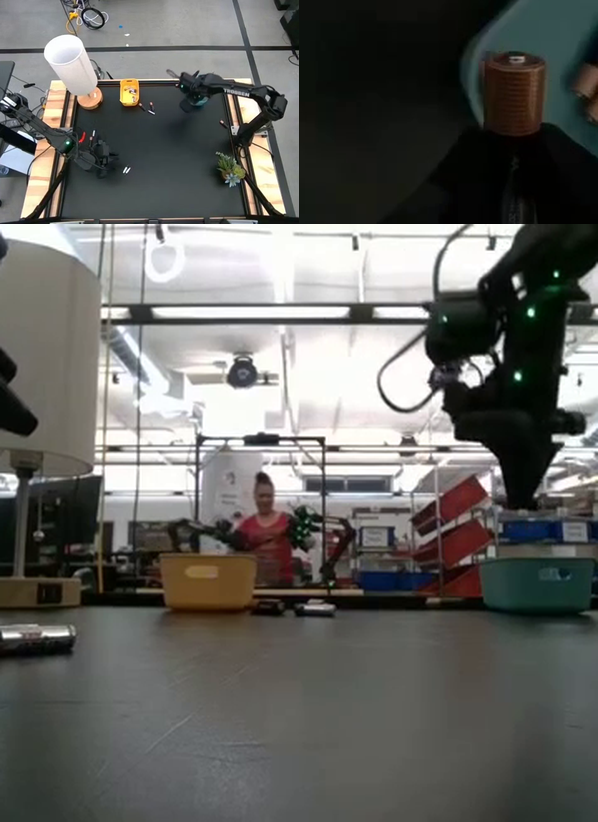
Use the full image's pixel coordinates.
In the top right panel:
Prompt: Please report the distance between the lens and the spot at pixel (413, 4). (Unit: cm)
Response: Somewhere near 21.3 centimeters.

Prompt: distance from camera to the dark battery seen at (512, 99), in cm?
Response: The dark battery seen at (512, 99) sits about 9.3 centimeters away.

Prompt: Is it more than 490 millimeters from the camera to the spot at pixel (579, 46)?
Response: No.

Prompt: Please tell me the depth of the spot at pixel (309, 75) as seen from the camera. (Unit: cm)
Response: The depth is 20.9 centimeters.

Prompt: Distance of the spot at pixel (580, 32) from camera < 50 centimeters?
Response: Yes.

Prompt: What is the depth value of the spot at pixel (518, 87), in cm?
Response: Its depth is about 9.2 centimeters.

